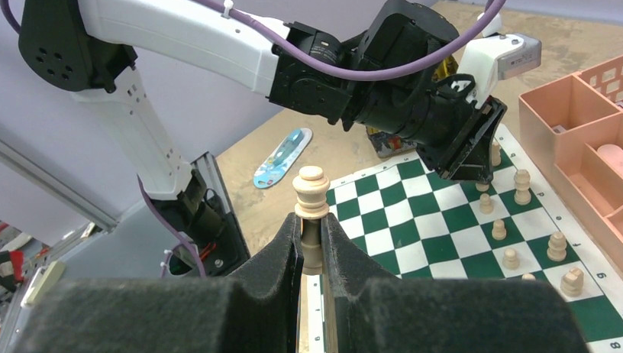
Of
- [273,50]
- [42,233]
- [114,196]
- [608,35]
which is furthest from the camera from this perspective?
[42,233]

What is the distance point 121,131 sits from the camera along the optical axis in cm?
41.3

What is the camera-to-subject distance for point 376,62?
29.5cm

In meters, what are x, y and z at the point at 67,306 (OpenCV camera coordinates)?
(-0.024, 0.013, 0.032)

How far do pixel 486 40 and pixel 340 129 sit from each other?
371 mm

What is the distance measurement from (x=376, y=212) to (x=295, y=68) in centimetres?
26.9

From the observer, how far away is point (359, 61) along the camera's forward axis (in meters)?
0.298

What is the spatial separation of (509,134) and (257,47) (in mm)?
383

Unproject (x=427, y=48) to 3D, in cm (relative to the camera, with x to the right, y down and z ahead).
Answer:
(9.6, -10.6, 27.6)

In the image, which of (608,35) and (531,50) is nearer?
(531,50)

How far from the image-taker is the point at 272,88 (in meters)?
0.315

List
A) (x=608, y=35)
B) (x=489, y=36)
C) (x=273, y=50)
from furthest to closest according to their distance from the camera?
1. (x=608, y=35)
2. (x=489, y=36)
3. (x=273, y=50)

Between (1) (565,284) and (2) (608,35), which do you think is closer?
(1) (565,284)

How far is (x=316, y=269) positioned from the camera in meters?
0.142

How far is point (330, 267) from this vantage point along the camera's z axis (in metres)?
0.086

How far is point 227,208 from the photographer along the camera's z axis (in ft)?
2.177

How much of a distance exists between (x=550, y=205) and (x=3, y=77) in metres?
0.899

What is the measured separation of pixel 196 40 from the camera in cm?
30.5

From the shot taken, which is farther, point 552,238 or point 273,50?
point 552,238

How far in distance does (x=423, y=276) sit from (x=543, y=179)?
7.64 inches

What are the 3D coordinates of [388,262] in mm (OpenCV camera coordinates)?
(100, 112, 430)

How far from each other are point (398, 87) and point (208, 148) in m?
0.641

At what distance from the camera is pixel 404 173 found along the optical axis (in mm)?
515
